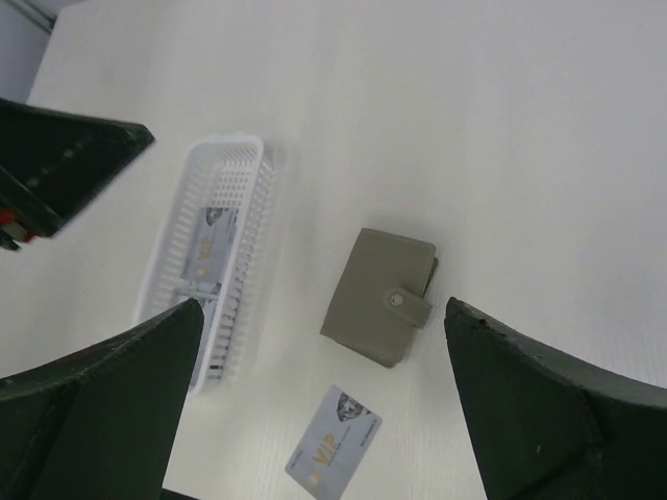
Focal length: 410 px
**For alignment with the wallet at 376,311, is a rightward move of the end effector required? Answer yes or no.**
yes

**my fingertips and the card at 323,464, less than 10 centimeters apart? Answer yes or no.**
no

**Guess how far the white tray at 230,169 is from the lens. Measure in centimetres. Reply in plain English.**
I'd estimate 47.3 centimeters.

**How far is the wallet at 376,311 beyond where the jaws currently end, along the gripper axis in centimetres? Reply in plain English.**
10.5 centimeters forward.

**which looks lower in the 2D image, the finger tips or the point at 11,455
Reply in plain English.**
The point at 11,455 is lower in the 2D image.

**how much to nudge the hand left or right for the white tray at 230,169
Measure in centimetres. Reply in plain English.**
That's 11.4 centimeters left.

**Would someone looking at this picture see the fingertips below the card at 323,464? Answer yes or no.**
No.

